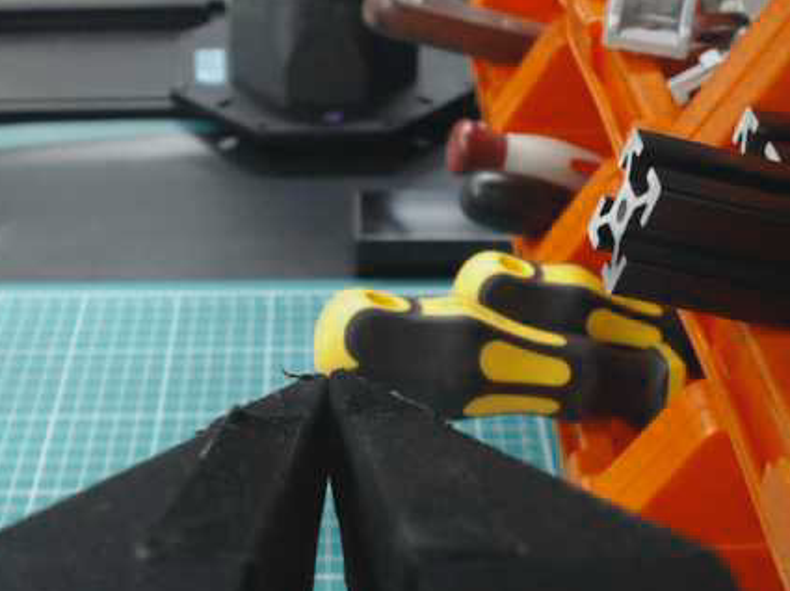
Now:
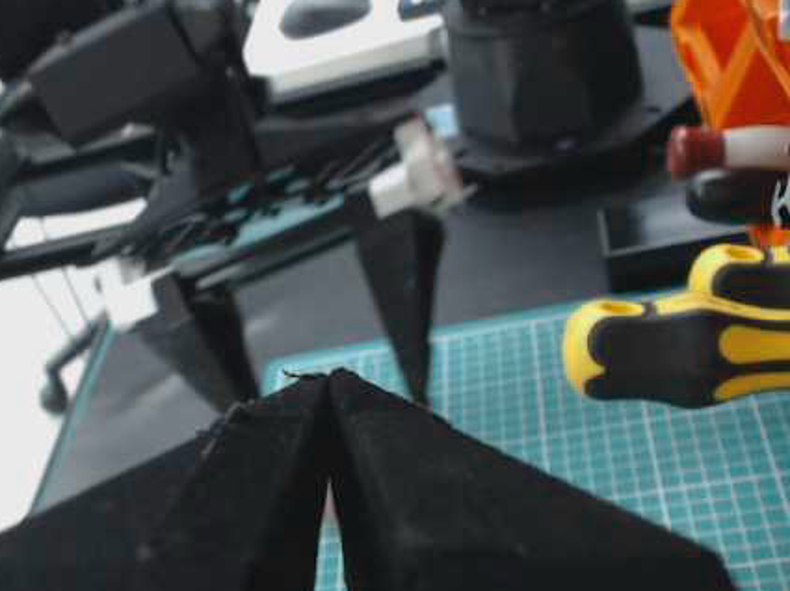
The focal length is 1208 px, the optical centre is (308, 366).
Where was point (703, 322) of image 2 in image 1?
[467, 331]
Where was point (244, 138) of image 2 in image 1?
out of view
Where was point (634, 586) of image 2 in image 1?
on the gripper
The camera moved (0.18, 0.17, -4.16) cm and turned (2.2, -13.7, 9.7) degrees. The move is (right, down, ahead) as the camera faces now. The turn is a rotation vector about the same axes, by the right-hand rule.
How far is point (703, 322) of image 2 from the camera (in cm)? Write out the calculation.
Same point in image 1: (467, 331)
Lens distortion: small
Without the rotation = (467, 331) rotated by (-2.2, 13.7, -9.7) degrees = (770, 323)
Disparity in x = 770 - 703 = 67 px
Pixels from centre = 770 - 308 = 462 px
Depth = (focal length × move right - pixels from centre × move ahead) / disparity = (1208 × 0.18 - 462 × (-4.16)) / 67 = (217.44 - (-1921.92)) / 67 = 2139.36 / 67 = 31.9 cm
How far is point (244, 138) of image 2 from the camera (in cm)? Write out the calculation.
Same point in image 1: out of view, so can't triangulate
Depth by eye ≈ 40.2 cm
